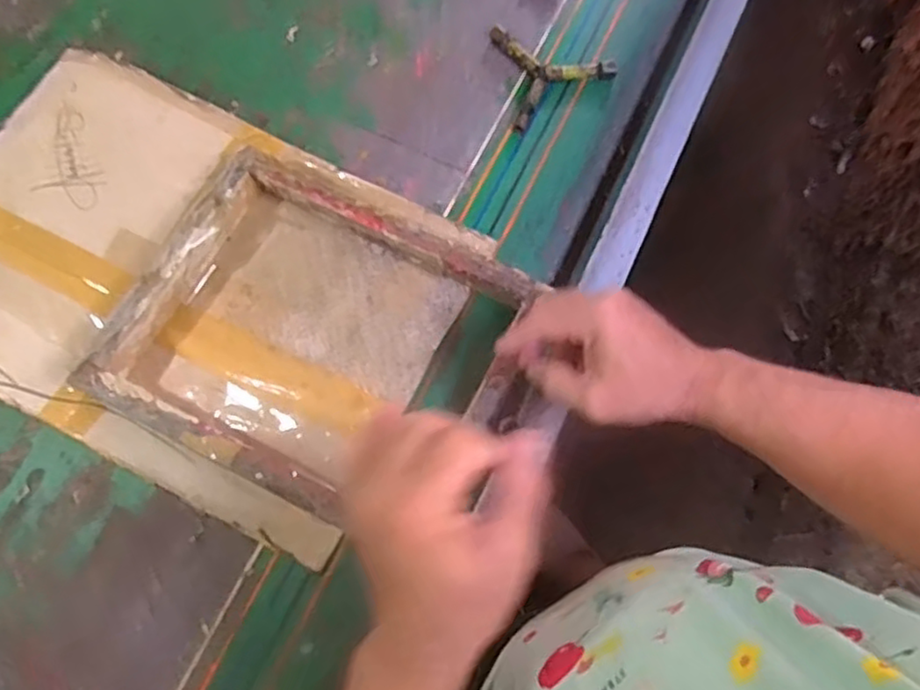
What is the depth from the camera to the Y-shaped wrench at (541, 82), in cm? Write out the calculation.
Edges: (489, 32), (617, 73)
Physical size across the view ≈ 14.3 cm
Size in the image = √((617 − 489)² + (73 − 32)²) = 134 px
Focal length ≈ 670 px
Depth = focal length × physical size / size in the image = 670 × 14.3 / 134 = 71.5 cm
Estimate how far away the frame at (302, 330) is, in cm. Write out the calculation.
Edges: (218, 177), (507, 325)
Physical size across the view ≈ 28.8 cm
Size in the image = √((507 − 218)² + (325 − 177)²) = 325 px
Depth = focal length × physical size / size in the image = 670 × 28.8 / 325 = 59.4 cm
